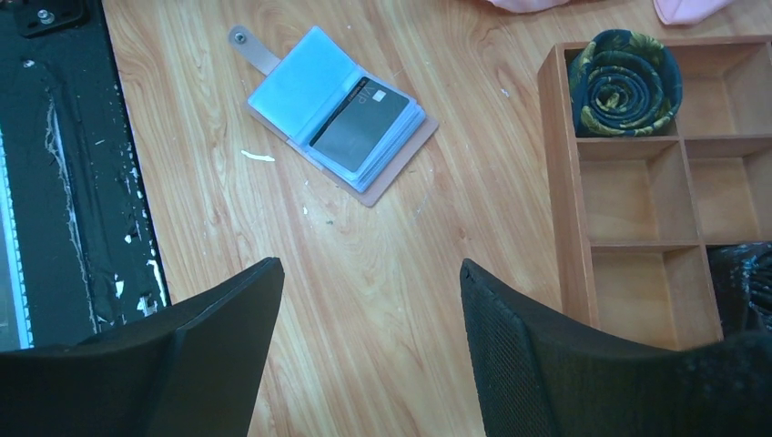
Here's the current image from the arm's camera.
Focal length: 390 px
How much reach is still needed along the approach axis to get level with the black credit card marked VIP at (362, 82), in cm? Approximately 25.0cm.
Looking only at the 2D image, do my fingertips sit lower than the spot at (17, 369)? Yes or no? No.
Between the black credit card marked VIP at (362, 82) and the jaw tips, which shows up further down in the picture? The jaw tips.
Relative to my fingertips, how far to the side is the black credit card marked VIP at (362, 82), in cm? Left: 1.3cm.
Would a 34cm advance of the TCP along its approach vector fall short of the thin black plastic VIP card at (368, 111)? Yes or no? No.
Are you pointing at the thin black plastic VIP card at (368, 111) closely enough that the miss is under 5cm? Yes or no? No.
